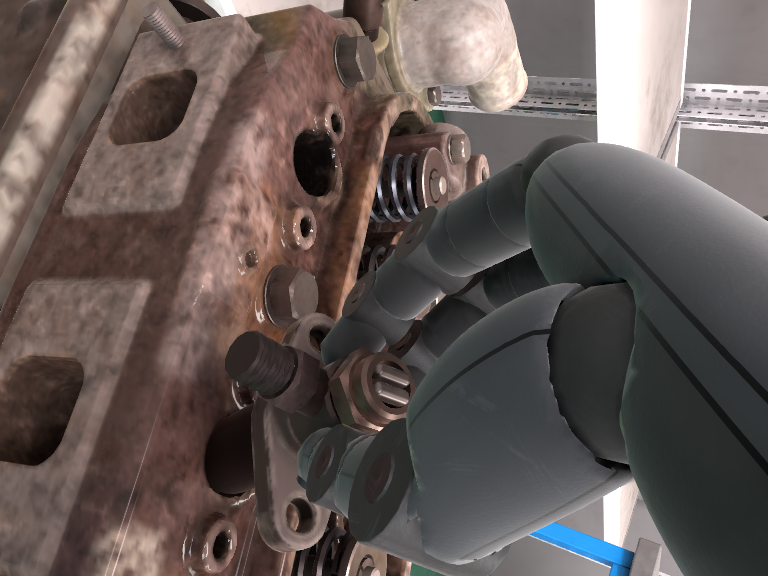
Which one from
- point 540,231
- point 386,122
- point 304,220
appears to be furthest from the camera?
point 386,122

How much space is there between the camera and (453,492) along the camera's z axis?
0.322ft

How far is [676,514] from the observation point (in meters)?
0.07

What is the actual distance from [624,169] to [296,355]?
0.09 metres

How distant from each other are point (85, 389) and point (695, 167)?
1606 millimetres

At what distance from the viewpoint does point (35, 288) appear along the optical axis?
23.6 centimetres

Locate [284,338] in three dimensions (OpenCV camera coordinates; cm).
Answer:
(-3.1, 1.6, 20.7)

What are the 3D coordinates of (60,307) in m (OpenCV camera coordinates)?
(-0.111, 0.007, 0.227)

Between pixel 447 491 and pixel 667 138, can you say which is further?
pixel 667 138

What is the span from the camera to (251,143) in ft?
0.78

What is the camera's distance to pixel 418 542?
0.357ft

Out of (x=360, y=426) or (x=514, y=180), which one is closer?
(x=514, y=180)

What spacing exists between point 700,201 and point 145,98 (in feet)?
0.81

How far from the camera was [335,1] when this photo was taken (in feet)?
4.04

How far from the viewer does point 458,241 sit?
155mm

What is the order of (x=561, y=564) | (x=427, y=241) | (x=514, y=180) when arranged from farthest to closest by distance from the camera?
(x=561, y=564)
(x=427, y=241)
(x=514, y=180)

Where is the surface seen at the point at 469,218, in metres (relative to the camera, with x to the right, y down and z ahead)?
(0.020, -0.016, 0.150)

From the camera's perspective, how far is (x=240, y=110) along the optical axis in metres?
0.24

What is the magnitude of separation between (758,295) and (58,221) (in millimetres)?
249

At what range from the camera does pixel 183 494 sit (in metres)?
0.20

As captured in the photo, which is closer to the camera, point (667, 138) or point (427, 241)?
point (427, 241)

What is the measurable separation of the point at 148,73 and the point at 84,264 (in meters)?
0.09

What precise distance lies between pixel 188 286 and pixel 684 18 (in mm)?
1079
